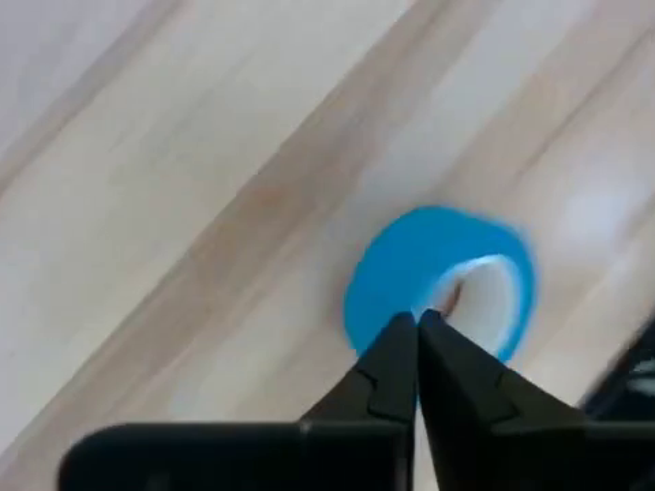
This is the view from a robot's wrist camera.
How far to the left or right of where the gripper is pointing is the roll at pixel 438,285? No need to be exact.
Right: 0.01 m.

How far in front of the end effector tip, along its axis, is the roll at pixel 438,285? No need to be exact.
~0.02 m.

